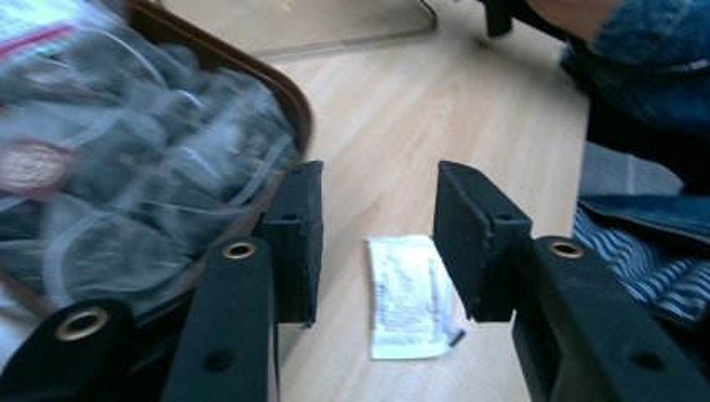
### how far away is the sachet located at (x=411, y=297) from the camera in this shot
about 189 millimetres

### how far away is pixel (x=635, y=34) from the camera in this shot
about 279 millimetres

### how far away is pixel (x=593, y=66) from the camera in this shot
about 328 millimetres

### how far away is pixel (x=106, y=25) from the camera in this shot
about 175 millimetres

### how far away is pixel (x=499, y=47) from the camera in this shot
about 378 millimetres

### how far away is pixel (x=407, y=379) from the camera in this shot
about 169 millimetres

